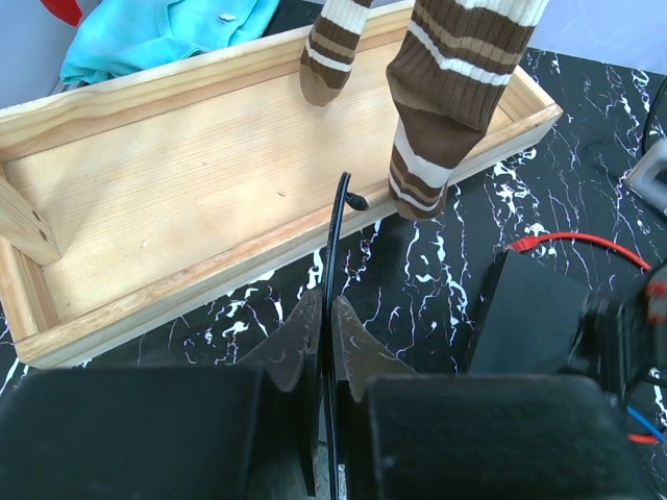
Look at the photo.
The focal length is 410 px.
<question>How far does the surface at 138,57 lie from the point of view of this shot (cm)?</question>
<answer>41.8 cm</answer>
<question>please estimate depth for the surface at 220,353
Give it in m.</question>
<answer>0.346 m</answer>
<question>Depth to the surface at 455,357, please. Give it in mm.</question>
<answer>372 mm</answer>
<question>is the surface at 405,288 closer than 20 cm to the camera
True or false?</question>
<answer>False</answer>
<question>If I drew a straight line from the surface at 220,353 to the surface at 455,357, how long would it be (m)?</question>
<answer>0.210 m</answer>
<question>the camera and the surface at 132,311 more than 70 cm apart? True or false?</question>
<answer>False</answer>
